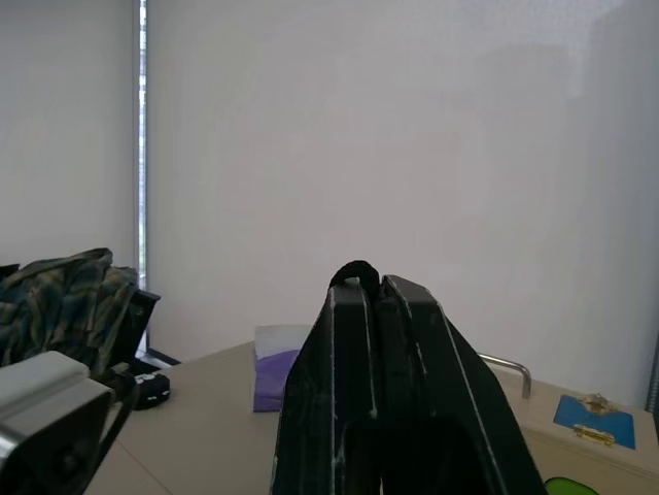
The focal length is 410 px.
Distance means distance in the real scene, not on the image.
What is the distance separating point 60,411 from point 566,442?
343 millimetres

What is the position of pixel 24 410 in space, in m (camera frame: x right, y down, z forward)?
(-0.100, 0.054, 0.134)

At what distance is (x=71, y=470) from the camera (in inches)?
5.13

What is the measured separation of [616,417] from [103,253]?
0.967 metres

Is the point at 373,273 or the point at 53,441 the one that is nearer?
the point at 373,273

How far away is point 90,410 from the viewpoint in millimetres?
137

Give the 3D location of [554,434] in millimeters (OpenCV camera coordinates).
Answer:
(181, 148, 320)

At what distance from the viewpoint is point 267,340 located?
0.588 m

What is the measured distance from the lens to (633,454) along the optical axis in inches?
11.86

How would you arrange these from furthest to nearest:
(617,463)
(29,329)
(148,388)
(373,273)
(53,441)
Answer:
(29,329), (148,388), (617,463), (53,441), (373,273)

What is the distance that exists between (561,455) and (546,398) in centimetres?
6.5

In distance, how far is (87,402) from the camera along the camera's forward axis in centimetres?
13.9

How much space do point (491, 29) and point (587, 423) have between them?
0.585 metres

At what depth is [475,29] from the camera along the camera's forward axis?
0.659 metres

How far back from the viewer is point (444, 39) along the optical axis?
68.8 centimetres

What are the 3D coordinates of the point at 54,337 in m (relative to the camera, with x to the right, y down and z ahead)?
(-0.574, 0.190, 0.849)

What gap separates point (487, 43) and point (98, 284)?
2.919 ft

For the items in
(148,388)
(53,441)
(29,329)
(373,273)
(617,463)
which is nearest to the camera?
(373,273)

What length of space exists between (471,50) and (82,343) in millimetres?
946

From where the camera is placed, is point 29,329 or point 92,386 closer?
point 92,386

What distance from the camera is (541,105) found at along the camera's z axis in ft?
2.013

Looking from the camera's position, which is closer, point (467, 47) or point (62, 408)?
point (62, 408)

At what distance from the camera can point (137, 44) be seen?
111.1 cm
